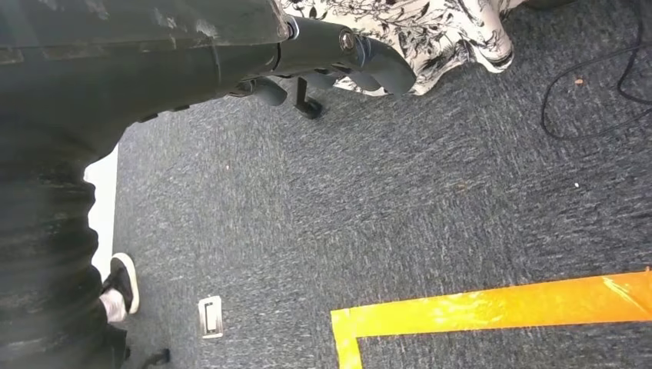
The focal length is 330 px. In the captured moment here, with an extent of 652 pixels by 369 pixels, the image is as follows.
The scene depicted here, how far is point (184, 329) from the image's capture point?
1152mm

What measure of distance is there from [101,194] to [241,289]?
3.961 ft

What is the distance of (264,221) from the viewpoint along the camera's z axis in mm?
947

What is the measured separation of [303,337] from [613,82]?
76.9 centimetres

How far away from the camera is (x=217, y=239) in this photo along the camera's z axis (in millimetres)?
1089

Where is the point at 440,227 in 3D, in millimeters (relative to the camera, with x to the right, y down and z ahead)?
(210, 76, 614)

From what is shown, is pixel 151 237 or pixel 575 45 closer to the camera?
pixel 575 45

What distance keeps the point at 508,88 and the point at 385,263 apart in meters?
0.394

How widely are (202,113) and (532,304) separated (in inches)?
46.24

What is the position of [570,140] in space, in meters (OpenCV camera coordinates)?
(0.370, -0.071, 0.500)

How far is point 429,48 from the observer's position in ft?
1.716

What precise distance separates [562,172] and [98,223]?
194.6 centimetres

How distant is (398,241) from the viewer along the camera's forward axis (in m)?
0.666

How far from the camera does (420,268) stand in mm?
629

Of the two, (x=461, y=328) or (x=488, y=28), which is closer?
(x=488, y=28)

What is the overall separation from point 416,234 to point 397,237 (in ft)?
0.134

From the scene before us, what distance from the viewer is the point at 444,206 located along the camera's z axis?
0.613m

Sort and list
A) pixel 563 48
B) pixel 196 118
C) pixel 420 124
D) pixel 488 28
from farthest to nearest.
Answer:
pixel 196 118 → pixel 420 124 → pixel 563 48 → pixel 488 28

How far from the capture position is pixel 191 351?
110.9cm

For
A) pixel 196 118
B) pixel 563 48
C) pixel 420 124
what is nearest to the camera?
pixel 563 48

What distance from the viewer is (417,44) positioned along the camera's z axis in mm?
512

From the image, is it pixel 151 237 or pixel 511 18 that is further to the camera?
pixel 151 237

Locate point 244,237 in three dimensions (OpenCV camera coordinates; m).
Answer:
(-0.246, 0.151, 0.999)
